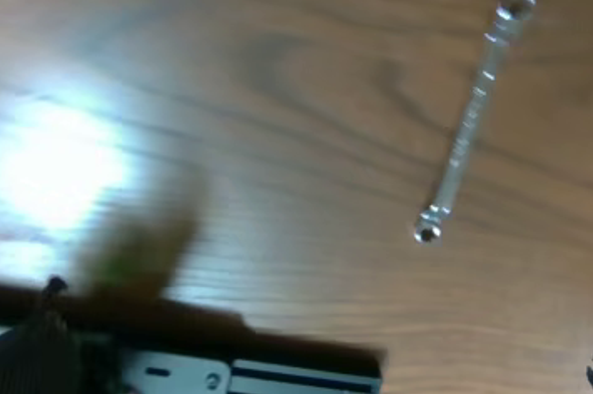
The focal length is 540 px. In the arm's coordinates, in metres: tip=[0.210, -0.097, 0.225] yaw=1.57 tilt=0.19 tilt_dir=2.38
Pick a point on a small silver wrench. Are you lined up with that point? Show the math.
Small silver wrench: at (520, 2)
Spot straight below the gripper: (280, 102)
Gap right in the picture ≈ 0.140 m
Gap up in the picture ≈ 0.058 m
Picture right, in the arm's axes = (cos(yaw), sin(yaw)) = (cos(1.57), sin(1.57)) = (0.001, 1.000)
Picture up, in the arm's axes = (-sin(yaw), cos(yaw)) = (-1.000, 0.001)
Move = gap right × picture right + gap up × picture up = 0.140 × (0.001, 1.000) + 0.058 × (-1.000, 0.001) = (-0.058, 0.140) m
Target = tip + move = (0.210, -0.097) + (-0.058, 0.140) = (0.152, 0.043) m
Distance to move = √((-0.058)² + 0.140²) = 0.152 m
Lined up (within 0.02 m)? 0.152 ≥ 0.02, so no
